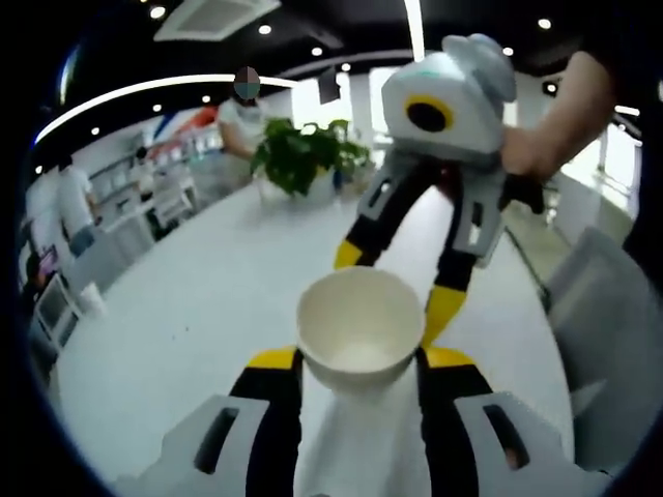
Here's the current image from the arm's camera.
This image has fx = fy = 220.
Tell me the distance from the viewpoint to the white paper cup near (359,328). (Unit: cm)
14.5 cm from the camera.
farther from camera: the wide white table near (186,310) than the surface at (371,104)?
No
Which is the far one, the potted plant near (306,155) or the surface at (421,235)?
It would be the potted plant near (306,155).
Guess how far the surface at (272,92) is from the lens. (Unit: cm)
It's about 406.2 cm away.
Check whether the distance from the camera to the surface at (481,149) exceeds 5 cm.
Yes
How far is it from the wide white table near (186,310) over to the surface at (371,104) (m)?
Around 5.213 m.
